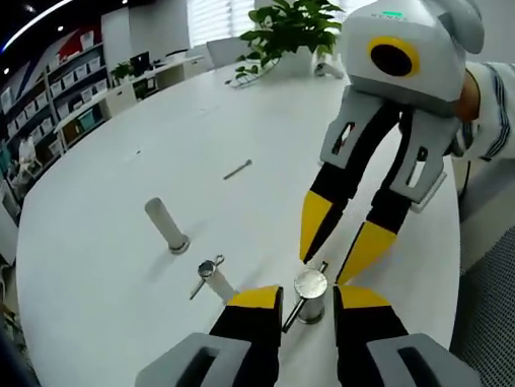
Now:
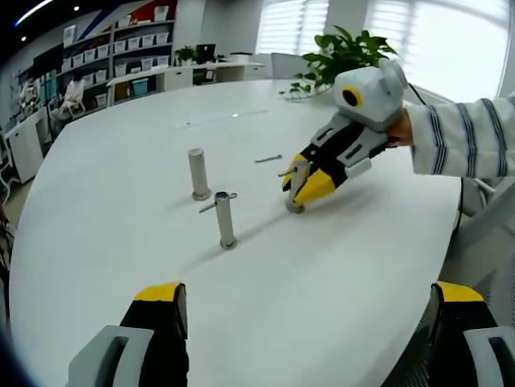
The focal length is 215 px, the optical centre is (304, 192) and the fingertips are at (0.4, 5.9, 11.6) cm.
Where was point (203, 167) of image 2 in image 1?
[166, 214]
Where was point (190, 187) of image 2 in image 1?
[162, 240]
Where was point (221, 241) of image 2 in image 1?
[224, 306]
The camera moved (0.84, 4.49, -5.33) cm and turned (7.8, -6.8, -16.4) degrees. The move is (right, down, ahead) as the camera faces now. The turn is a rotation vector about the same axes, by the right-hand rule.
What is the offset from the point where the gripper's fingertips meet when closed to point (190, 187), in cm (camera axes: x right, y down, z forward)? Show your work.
In image 1: (162, 240)
Lens distortion: large, but it mostly cancels out here
With the camera's turn undone = (162, 240) rotated by (-7.8, 6.8, 16.4) degrees = (182, 229)
Parallax in y = 229 - 187 = 42 px
Pixels from centre = 229 - 192 = 37 px
Depth = (focal length * move down - pixels from centre * move ahead) / parallax = (215 * 4.49 - 37 * (-5.33)) / 42 = (965.35 - (-197.21)) / 42 = 1162.56 / 42 = 27.7 cm
Right of the camera: about -16.4 cm
Down from the camera: about -0.8 cm
Offset = (right, down, depth) - fingertips = (-16.4, -0.8, 27.7) - (0.4, 5.9, 11.6) = (-16.8, -6.7, 16.1) cm
Between the fingers? no
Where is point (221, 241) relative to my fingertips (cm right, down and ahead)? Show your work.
In image 1: (224, 306)
Lens distortion: too large to triangulate
Depth by eye: about 20.5 cm
Right of the camera: about -8.5 cm
Down from the camera: about 4.9 cm
Offset = (right, down, depth) - fingertips = (-8.5, 4.9, 20.5) - (0.4, 5.9, 11.6) = (-8.9, -1.0, 8.9) cm
Between the fingers? no
